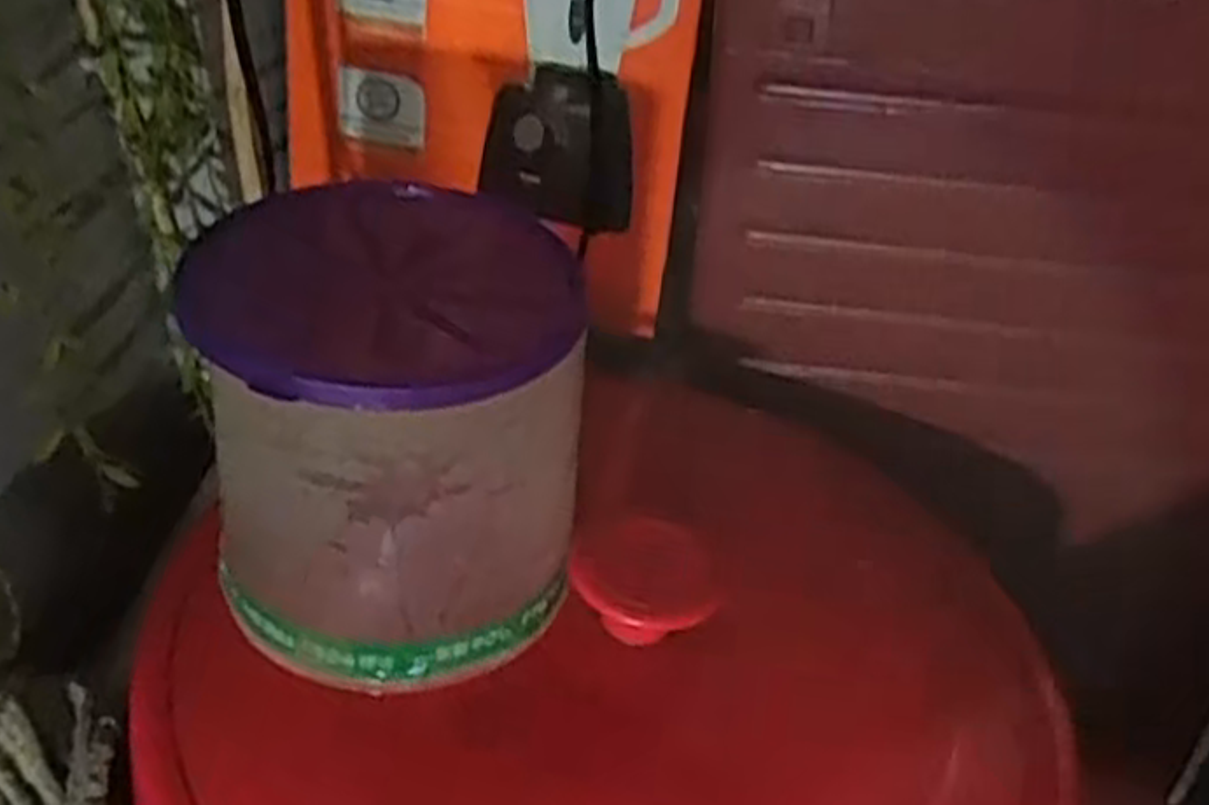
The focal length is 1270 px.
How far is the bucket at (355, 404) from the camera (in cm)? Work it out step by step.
Endpoints: (378, 182), (378, 694)
True size ≈ 19.7 cm
Size in pixels = 694 - 182 = 512 px
Depth = focal length · true size / size in pixels = 1270 · 19.7 / 512 = 48.9 cm
